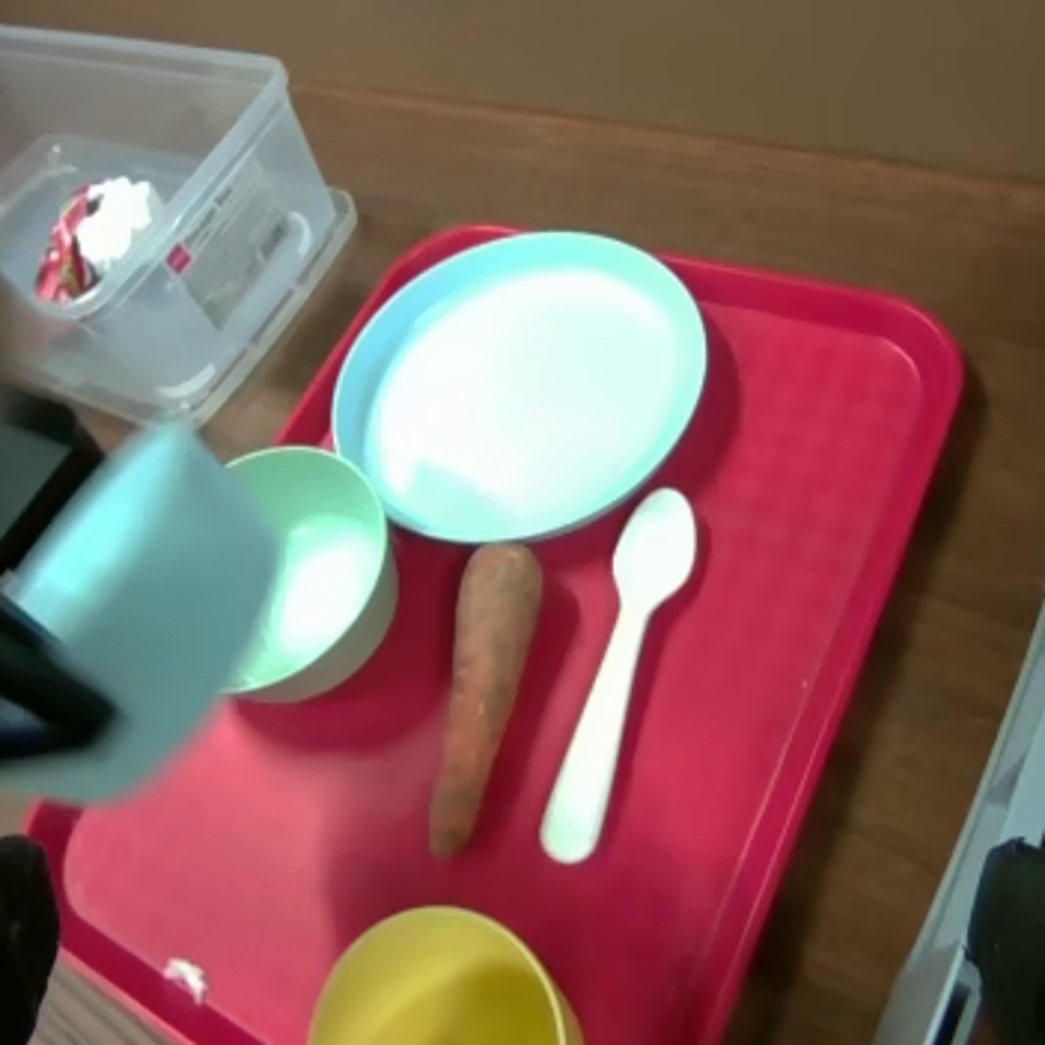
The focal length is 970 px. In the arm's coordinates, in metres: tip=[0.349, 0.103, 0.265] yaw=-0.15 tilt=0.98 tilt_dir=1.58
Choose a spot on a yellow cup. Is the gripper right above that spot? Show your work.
Yellow cup: at (442, 1001)
Spot straight below the gripper: (698, 1041)
Offset right in the picture ≈ -0.077 m
Offset up in the picture ≈ 0.010 m
Picture right, in the arm's axes = (cos(yaw), sin(yaw)) = (cos(-0.15), sin(-0.15)) = (0.989, -0.149)
Picture up, in the arm's axes = (-sin(yaw), cos(yaw)) = (0.149, 0.989)
Move = offset right × picture right + offset up × picture up = -0.077 × (0.989, -0.149) + 0.010 × (0.149, 0.989) = (-0.075, 0.021) m
New position = tip + move = (0.349, 0.103) + (-0.075, 0.021) = (0.274, 0.124) m
Distance to move = √((-0.075)² + 0.021²) = 0.078 m
Lined up (within 0.02 m)? 0.078 ≥ 0.02, so no
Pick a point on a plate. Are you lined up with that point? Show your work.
Plate: at (519, 382)
Spot straight below the gripper: (698, 1041)
Offset right in the picture ≈ -0.064 m
Offset up in the picture ≈ 0.295 m
Picture right, in the arm's axes = (cos(yaw), sin(yaw)) = (cos(-0.15), sin(-0.15)) = (0.989, -0.149)
Picture up, in the arm's axes = (-sin(yaw), cos(yaw)) = (0.149, 0.989)
Move = offset right × picture right + offset up × picture up = -0.064 × (0.989, -0.149) + 0.295 × (0.149, 0.989) = (-0.019, 0.301) m
New position = tip + move = (0.349, 0.103) + (-0.019, 0.301) = (0.330, 0.404) m
Distance to move = √((-0.019)² + 0.301²) = 0.302 m
Lined up (within 0.02 m)? 0.302 ≥ 0.02, so no
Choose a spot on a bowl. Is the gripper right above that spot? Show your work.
Bowl: at (323, 590)
Spot straight below the gripper: (698, 1041)
Offset right in the picture ≈ -0.157 m
Offset up in the picture ≈ 0.188 m
Picture right, in the arm's axes = (cos(yaw), sin(yaw)) = (cos(-0.15), sin(-0.15)) = (0.989, -0.149)
Picture up, in the arm's axes = (-sin(yaw), cos(yaw)) = (0.149, 0.989)
Move = offset right × picture right + offset up × picture up = -0.157 × (0.989, -0.149) + 0.188 × (0.149, 0.989) = (-0.127, 0.209) m
New position = tip + move = (0.349, 0.103) + (-0.127, 0.209) = (0.222, 0.312) m
Distance to move = √((-0.127)² + 0.209²) = 0.245 m
Lined up (within 0.02 m)? 0.245 ≥ 0.02, so no
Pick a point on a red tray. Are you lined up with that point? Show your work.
Red tray: at (221, 876)
Spot straight below the gripper: (698, 1041)
Offset right in the picture ≈ -0.190 m
Offset up in the picture ≈ 0.062 m
Picture right, in the arm's axes = (cos(yaw), sin(yaw)) = (cos(-0.15), sin(-0.15)) = (0.989, -0.149)
Picture up, in the arm's axes = (-sin(yaw), cos(yaw)) = (0.149, 0.989)
Move = offset right × picture right + offset up × picture up = -0.190 × (0.989, -0.149) + 0.062 × (0.149, 0.989) = (-0.179, 0.090) m
New position = tip + move = (0.349, 0.103) + (-0.179, 0.090) = (0.170, 0.193) m
Distance to move = √((-0.179)² + 0.090²) = 0.200 m
Lined up (within 0.02 m)? 0.200 ≥ 0.02, so no
